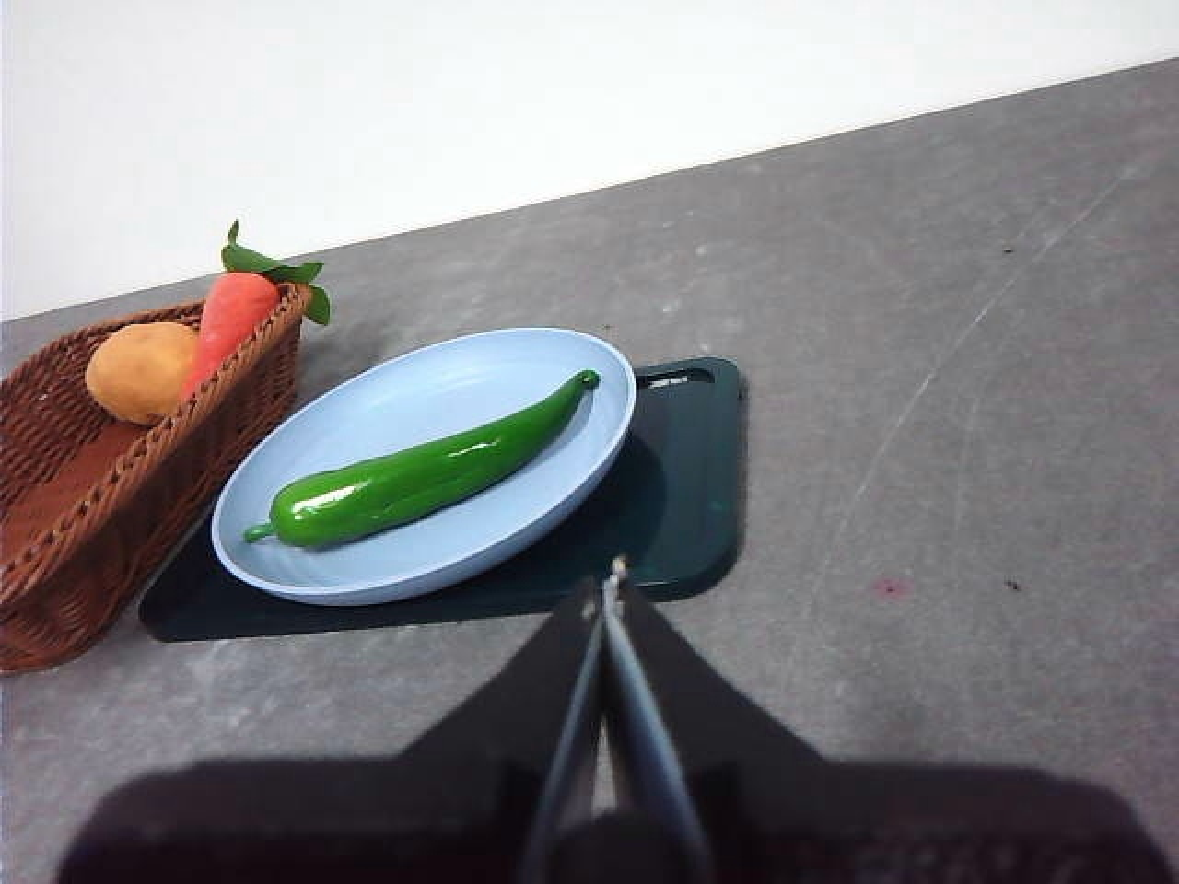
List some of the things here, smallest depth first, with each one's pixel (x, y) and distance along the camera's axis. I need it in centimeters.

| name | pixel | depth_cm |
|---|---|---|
| black tray | [669, 501] | 33.5 |
| brown wicker basket | [93, 503] | 33.9 |
| green pepper | [369, 496] | 34.8 |
| light blue plate | [446, 387] | 44.5 |
| brown potato | [139, 374] | 48.0 |
| orange carrot | [236, 302] | 48.3 |

